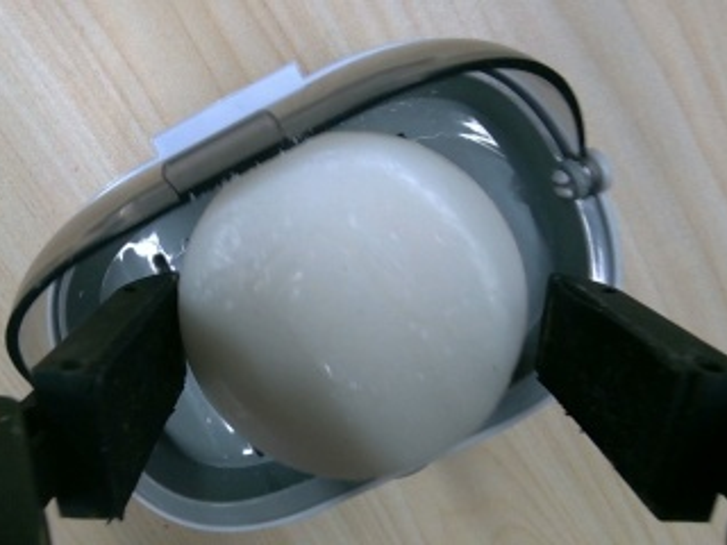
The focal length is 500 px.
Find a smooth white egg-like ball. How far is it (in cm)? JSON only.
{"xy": [355, 291], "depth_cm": 7.5}
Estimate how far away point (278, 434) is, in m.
0.083
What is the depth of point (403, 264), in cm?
7.5
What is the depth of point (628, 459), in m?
0.073
